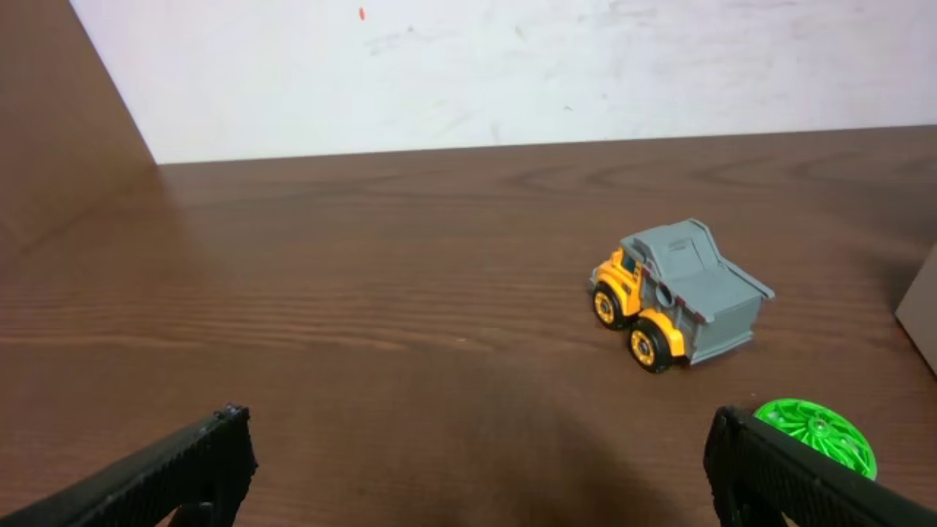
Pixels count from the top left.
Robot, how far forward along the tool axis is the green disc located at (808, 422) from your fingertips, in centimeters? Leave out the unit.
10.4
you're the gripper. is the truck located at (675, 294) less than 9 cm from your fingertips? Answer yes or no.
no
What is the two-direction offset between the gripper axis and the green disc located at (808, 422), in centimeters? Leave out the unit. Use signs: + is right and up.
(16.8, -10.0)
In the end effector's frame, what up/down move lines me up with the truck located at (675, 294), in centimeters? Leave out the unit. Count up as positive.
-6.0
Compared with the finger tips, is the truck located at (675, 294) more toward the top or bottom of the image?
top
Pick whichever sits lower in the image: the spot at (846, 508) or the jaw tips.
the spot at (846, 508)
